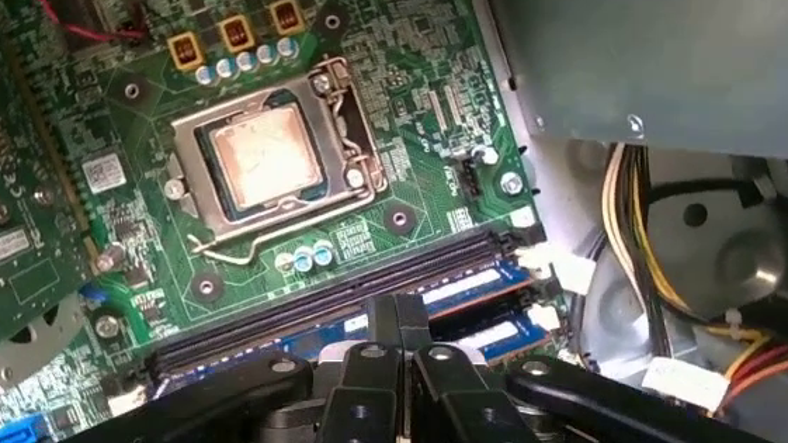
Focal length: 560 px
Would you mind estimating how wide the processor socket located at 280,159 is in millimetres? Roughly is fine. Tell me briefly.
Approximately 50 mm.

Need the processor socket located at 280,159's length. (in millimetres) Roughly is fine. Answer in a sentence.
It's 72 mm long.

Give the depth of the motherboard located at 198,110 relative to the camera. (in millimetres) Roughly is fine. Tell me briefly.
Estimated at 195 mm.

